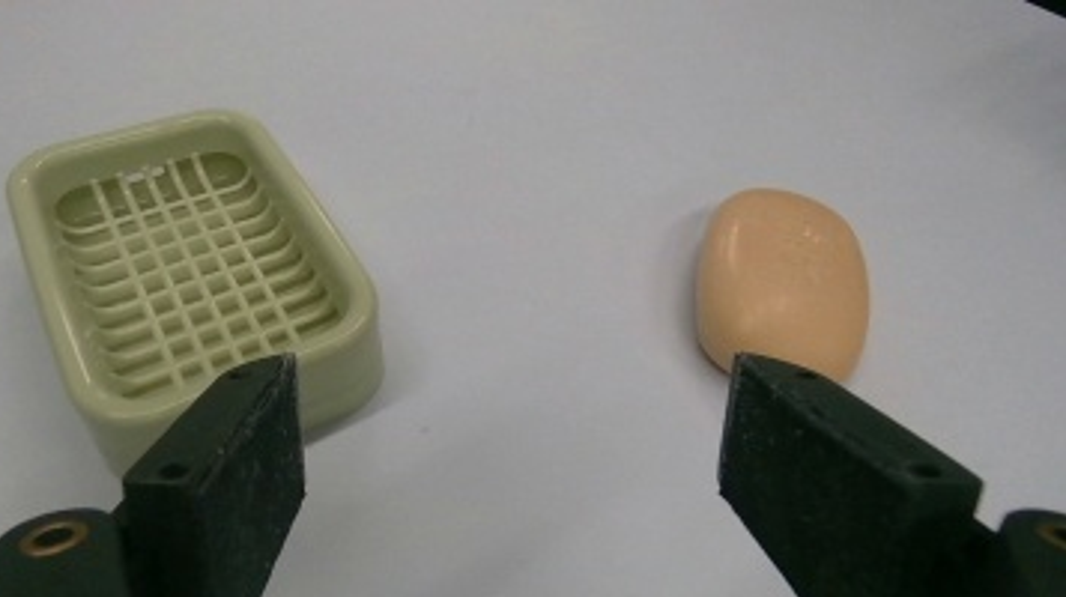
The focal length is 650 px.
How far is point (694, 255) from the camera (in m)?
0.25
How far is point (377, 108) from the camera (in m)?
0.30
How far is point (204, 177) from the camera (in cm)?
23.2
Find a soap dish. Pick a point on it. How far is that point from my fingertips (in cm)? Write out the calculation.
Where the fingertips would meet: pixel (503, 395), depth ≈ 11.2 cm
Soap dish: pixel (192, 276), depth ≈ 20.8 cm
Forward = object depth − fingertip depth = 20.8 − 11.2 = 9.6 cm
Right of the fingertips ≈ -9.1 cm
Down from the fingertips ≈ -3.3 cm
Distance = √(forward² + right² + down²) = √(9.6² + (-9.1)² + (-3.3)²) = 13.6 cm
